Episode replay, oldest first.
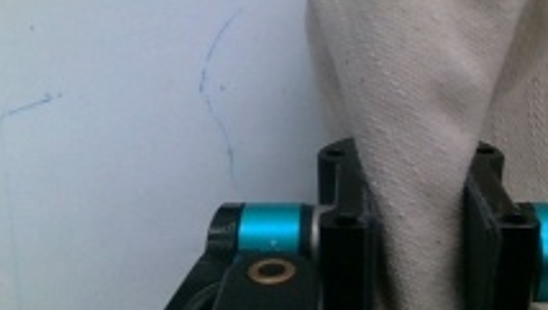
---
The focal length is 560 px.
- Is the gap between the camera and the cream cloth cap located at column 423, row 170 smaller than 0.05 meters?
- no
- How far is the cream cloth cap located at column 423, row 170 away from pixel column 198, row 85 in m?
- 0.073 meters
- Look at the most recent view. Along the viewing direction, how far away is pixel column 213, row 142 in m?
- 0.134 meters
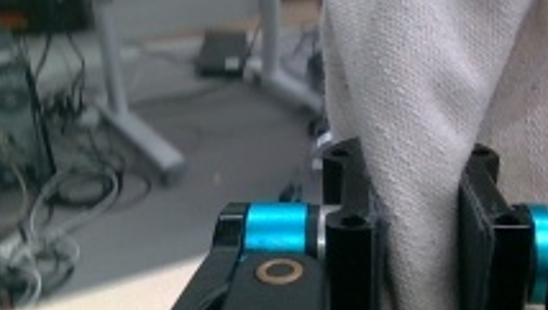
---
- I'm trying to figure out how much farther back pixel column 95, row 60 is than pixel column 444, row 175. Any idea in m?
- 2.203 meters
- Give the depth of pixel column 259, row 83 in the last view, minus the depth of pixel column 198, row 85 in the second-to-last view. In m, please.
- 2.058 meters
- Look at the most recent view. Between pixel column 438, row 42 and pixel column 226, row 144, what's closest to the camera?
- pixel column 438, row 42
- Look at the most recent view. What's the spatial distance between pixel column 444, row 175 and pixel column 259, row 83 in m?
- 2.126 meters
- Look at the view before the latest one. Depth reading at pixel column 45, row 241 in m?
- 0.131 meters
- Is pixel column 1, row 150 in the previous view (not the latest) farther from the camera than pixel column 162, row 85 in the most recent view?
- no
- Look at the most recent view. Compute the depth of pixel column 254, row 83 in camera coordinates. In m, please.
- 2.205 meters
